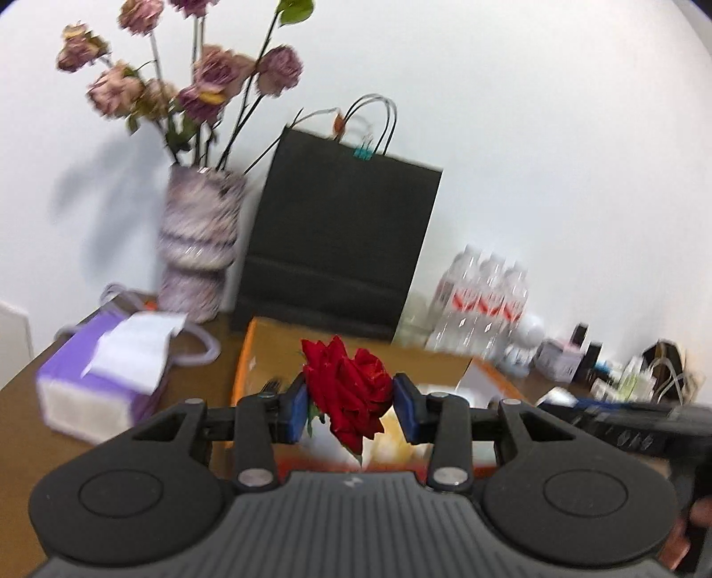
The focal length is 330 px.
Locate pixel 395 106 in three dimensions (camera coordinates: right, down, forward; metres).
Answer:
(0.077, -0.353, 0.534)

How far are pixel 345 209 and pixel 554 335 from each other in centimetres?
64.1

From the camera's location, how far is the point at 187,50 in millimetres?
435

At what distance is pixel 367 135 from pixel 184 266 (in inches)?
15.00

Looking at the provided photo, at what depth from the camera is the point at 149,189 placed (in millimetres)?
513

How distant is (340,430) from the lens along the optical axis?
0.126 m

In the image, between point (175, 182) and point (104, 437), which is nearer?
point (104, 437)

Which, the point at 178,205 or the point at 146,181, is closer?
the point at 178,205

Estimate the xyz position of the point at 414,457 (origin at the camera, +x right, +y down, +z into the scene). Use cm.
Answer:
(5.5, 14.3, 27.3)

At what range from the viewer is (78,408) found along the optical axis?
19.4cm

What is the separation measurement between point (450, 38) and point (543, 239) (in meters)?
0.486

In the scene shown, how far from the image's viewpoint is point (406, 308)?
631 mm

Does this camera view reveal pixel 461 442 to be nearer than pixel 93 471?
No

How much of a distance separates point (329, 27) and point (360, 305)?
519 millimetres

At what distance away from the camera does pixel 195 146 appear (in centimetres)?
39.5

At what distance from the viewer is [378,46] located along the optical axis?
48.8cm

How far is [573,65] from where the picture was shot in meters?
0.533

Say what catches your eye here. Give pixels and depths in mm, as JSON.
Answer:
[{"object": "open cardboard box", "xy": [266, 342], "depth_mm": 412}, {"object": "purple tissue box", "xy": [103, 382], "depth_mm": 202}]
